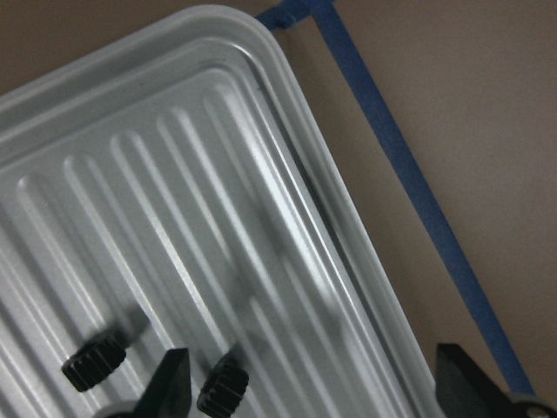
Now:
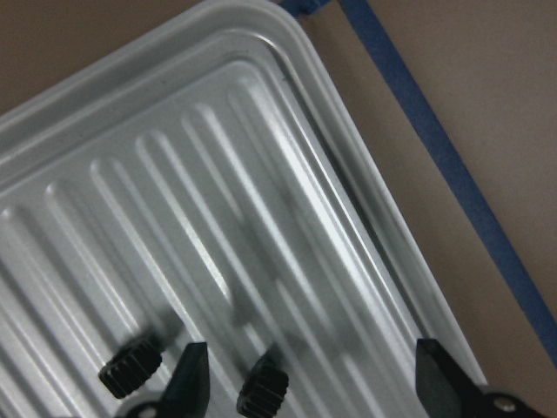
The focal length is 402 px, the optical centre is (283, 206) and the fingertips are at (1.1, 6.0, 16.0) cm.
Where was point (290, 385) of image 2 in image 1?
[250, 384]
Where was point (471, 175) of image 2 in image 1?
[431, 190]
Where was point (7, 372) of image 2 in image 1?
out of view
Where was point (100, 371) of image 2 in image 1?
[63, 364]
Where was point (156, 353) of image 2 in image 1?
[120, 348]
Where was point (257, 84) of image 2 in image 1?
[232, 91]
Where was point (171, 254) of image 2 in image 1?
[141, 252]
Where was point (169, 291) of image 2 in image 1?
[136, 288]
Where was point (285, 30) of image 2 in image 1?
[261, 43]
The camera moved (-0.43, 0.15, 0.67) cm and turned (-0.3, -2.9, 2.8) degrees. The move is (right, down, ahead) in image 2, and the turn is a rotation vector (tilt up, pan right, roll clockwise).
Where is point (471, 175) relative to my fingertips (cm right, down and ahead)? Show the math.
Same point in image 1: (431, 190)
Lens distortion: small
With the camera's turn undone = (431, 190) rotated by (0.3, 2.9, -2.8) degrees = (454, 180)
Disparity in x = 454 − 471 = -17 px
Pixels from centre = 454 − 283 = 171 px
Depth = (focal length × move right − pixels from centre × move ahead) / disparity = (402 × (-0.43) − 171 × 0.67) / (-17) = (-172.86 − 114.57) / (-17) = -287.43 / (-17) = 16.9 cm
Right of the camera = (x − centre x) × depth / focal length = (471 − 283) × 16.9 / 402 = 7.9 cm
Down from the camera = (y − centre y) × depth / focal length = (175 − 206) × 16.9 / 402 = -1.3 cm
Offset = (right, down, depth) − fingertips = (7.9, -1.3, 16.9) − (1.1, 6.0, 16.0) = (6.8, -7.3, 0.9) cm
Would closing now pinch that exact spot? no
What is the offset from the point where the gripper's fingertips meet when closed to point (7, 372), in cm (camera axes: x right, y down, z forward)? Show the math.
Same point in image 1: out of view, so can't triangulate
Depth ≈ 16.2 cm
Right of the camera = (x − centre x) × depth / focal length = (7 − 283) × 16.2 / 402 = -11.1 cm
Down from the camera = (y − centre y) × depth / focal length = (372 − 206) × 16.2 / 402 = 6.7 cm
Offset = (right, down, depth) − fingertips = (-11.1, 6.7, 16.2) − (1.1, 6.0, 16.0) = (-12.2, 0.7, 0.2) cm
Would closing now pinch that exact spot? no
